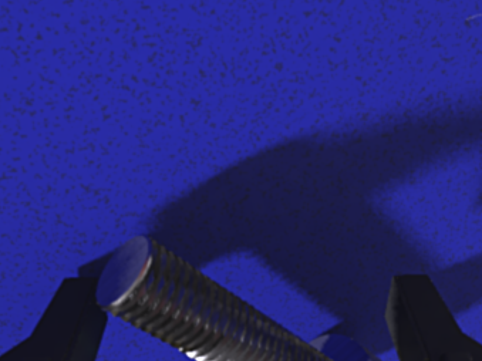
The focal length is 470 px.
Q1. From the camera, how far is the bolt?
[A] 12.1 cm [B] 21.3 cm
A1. A

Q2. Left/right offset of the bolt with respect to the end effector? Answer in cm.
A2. left by 0.4 cm

